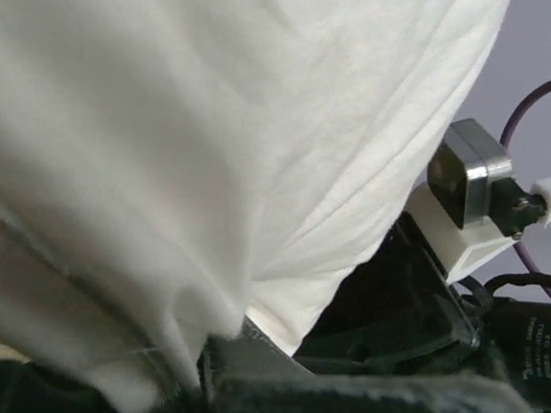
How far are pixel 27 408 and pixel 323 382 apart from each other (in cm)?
2.0

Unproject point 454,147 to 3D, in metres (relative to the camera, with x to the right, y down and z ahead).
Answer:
(0.083, -0.028, 0.256)

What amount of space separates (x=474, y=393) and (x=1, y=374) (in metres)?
0.031

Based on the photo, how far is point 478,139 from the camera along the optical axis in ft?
0.846

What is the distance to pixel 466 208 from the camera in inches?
10.01

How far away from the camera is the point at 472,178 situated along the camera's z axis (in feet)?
0.808

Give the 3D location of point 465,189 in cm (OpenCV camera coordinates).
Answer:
(8.6, -0.8, 24.9)

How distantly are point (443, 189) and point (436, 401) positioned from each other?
0.797ft

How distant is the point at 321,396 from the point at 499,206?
0.240 meters

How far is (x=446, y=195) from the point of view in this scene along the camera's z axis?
0.868ft

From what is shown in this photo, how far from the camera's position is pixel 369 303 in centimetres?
26.2

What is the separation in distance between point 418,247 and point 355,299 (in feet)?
0.133

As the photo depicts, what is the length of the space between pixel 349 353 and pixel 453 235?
7.8cm

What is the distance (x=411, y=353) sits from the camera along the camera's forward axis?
0.771 feet

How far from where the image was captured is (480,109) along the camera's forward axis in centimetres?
69.4

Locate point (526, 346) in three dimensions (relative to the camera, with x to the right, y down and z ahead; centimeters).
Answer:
(12.7, 7.1, 28.7)

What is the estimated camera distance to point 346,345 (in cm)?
23.8

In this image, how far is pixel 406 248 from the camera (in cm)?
27.2
